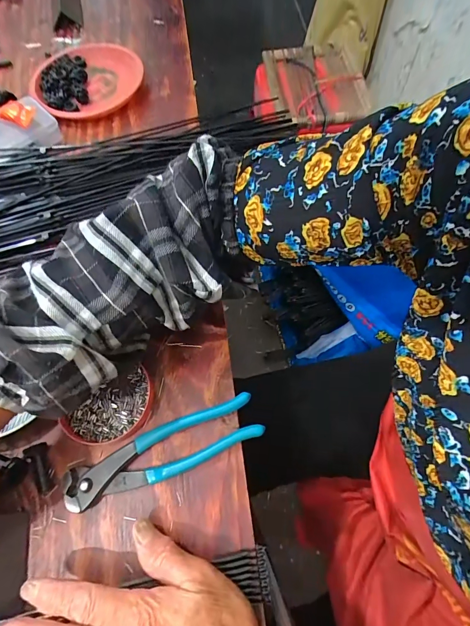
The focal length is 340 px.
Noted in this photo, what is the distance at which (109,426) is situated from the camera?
0.295 meters

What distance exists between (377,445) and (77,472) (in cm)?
35.6

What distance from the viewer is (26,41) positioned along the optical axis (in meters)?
0.552

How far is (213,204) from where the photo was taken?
0.224 meters

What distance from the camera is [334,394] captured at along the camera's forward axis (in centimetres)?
46.6

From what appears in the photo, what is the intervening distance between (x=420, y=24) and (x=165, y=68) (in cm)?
104.3

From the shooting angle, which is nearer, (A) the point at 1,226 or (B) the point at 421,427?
(B) the point at 421,427

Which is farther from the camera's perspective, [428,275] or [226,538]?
[226,538]

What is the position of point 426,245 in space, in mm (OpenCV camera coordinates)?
(104, -37, 186)

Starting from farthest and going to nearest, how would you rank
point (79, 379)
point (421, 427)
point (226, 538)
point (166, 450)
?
point (166, 450) → point (226, 538) → point (421, 427) → point (79, 379)

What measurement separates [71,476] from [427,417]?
272mm

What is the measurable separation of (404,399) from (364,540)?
1.121ft

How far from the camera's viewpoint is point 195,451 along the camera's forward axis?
29.0 cm

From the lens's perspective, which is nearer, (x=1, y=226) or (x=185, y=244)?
(x=185, y=244)

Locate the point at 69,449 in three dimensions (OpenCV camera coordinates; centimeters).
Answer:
(-14.3, 11.8, 29.5)

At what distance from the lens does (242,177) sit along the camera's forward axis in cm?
22.3

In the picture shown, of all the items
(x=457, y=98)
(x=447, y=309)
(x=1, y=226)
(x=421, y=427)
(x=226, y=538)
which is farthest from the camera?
(x=1, y=226)

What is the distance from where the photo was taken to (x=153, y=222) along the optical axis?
21.4 centimetres

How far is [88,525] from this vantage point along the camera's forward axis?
0.270 meters

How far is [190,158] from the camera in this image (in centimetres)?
21.8

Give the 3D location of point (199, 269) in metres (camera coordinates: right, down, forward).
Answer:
(-0.024, -0.029, 0.228)

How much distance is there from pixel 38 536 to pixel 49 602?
2.40 inches

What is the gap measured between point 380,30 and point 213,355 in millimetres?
1756
